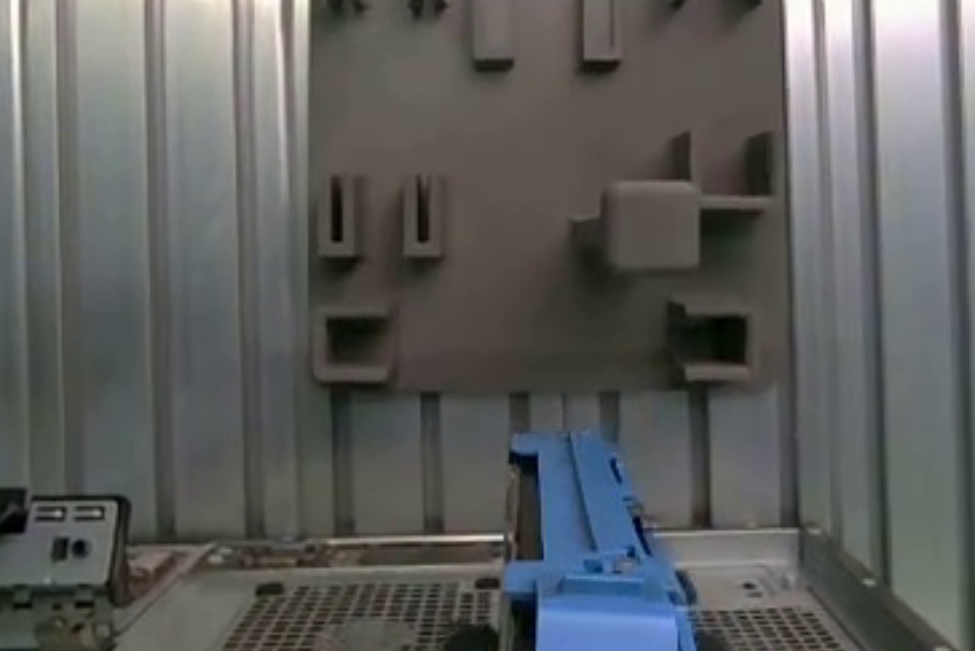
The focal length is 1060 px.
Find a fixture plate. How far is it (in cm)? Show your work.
Location: (553, 137)
Edge pixels: (312, 146), (783, 146)
Size in pixels = 783 − 312 = 471 px
Physical size ≈ 20.1 cm
Depth = focal length × physical size / size in pixels = 1060 × 20.1 / 471 = 45.2 cm
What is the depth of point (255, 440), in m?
0.467
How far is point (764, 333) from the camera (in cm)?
46.4
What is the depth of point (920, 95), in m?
0.476
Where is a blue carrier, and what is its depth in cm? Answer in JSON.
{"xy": [595, 606], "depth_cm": 13.0}
